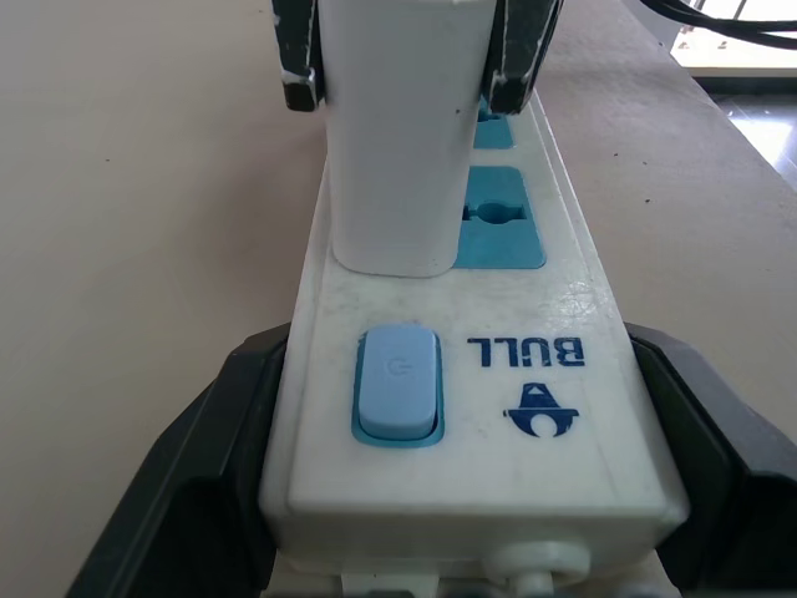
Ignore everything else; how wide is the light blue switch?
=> 0.012 m.
